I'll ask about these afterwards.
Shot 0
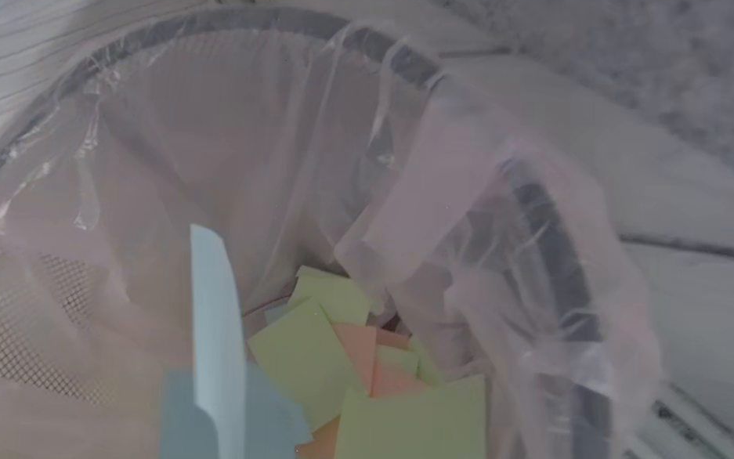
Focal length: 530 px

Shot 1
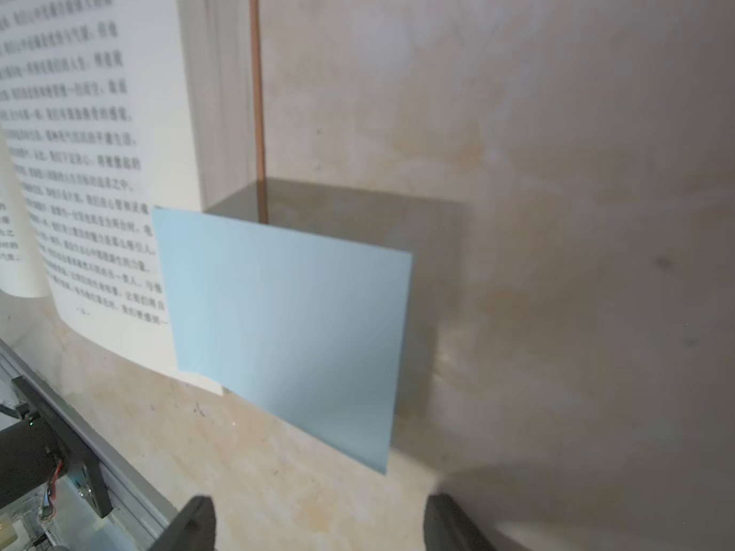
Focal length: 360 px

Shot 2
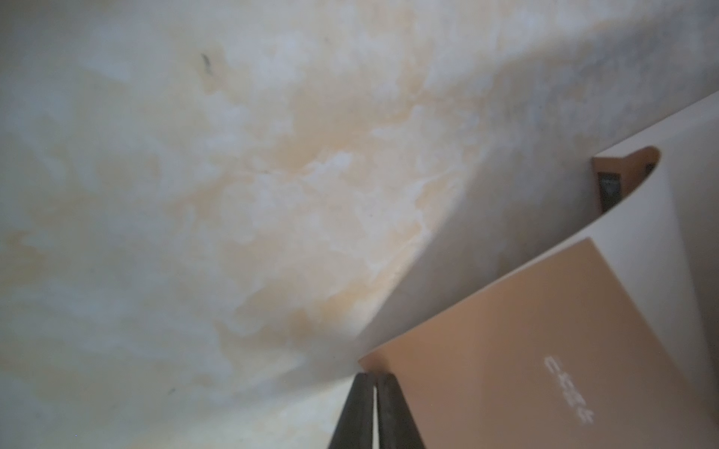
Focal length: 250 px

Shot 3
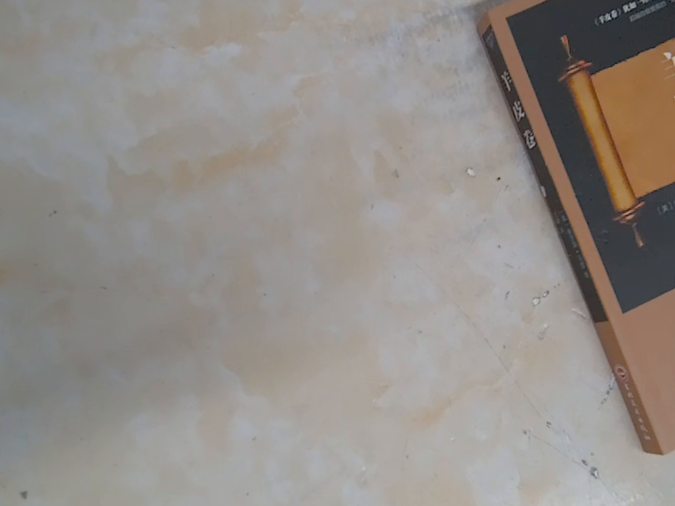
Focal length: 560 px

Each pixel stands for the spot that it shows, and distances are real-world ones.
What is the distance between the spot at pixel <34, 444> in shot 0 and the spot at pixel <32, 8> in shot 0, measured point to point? About 25.1 cm apart.
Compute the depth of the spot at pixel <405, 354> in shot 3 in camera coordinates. Roughly 23.1 cm from the viewpoint.
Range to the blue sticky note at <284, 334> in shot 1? 8.2 cm from the camera.
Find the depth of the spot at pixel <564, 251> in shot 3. 25.6 cm.
